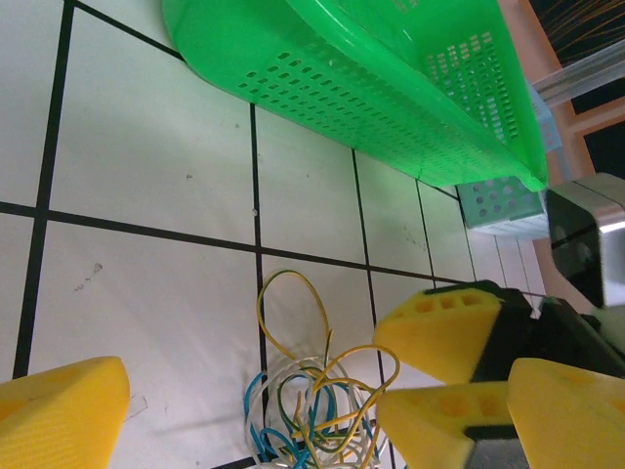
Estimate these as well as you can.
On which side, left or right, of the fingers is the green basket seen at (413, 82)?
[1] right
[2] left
1
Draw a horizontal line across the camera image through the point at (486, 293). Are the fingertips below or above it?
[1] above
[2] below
2
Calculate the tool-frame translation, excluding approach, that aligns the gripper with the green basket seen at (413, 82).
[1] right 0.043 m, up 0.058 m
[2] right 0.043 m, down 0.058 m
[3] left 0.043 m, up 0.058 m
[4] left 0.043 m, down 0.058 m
1
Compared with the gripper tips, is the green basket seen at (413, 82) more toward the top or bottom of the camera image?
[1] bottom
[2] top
2
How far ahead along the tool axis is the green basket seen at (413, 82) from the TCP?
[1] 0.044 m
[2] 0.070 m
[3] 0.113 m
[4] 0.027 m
3
